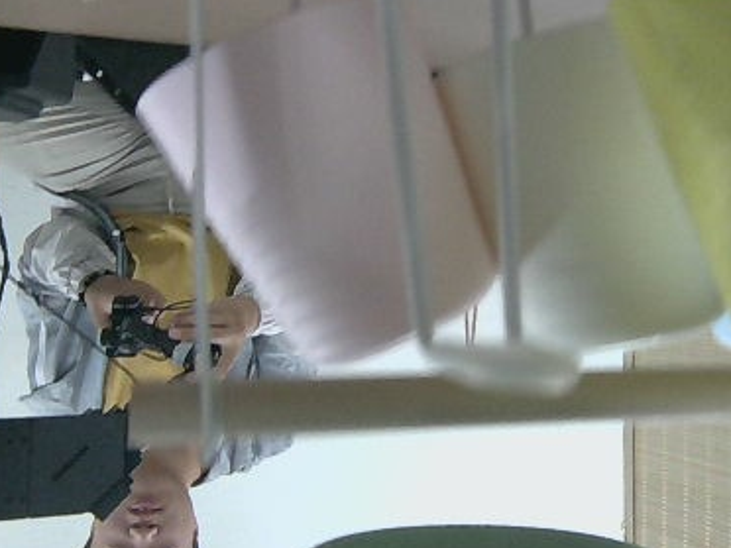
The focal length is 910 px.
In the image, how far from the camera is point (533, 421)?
0.672 feet

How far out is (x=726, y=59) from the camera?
142mm

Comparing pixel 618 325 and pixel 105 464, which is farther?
pixel 105 464

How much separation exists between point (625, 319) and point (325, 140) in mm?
88

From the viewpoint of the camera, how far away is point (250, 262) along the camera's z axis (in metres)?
0.232

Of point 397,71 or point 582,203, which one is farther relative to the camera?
point 582,203

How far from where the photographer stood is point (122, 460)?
1171 mm

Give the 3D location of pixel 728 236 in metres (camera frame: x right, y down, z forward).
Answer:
(0.064, -0.007, 0.159)

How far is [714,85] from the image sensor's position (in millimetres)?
146

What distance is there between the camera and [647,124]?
21.7 cm

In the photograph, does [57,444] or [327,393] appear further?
[57,444]

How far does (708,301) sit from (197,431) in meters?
0.128

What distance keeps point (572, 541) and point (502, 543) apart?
1.4cm

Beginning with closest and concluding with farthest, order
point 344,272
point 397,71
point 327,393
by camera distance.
1. point 397,71
2. point 327,393
3. point 344,272

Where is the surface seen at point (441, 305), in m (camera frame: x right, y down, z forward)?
(0.018, 0.008, 0.220)

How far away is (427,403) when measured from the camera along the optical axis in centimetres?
19.9

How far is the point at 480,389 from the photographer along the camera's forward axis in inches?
7.97

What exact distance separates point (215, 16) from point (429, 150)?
1.029 feet

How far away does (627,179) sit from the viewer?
0.724 ft

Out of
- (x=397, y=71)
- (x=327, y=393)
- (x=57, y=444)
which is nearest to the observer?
(x=397, y=71)

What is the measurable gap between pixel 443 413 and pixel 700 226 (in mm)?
68

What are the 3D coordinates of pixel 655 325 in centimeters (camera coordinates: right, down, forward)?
(7.3, 1.3, 22.8)

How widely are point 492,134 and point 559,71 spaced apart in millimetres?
23
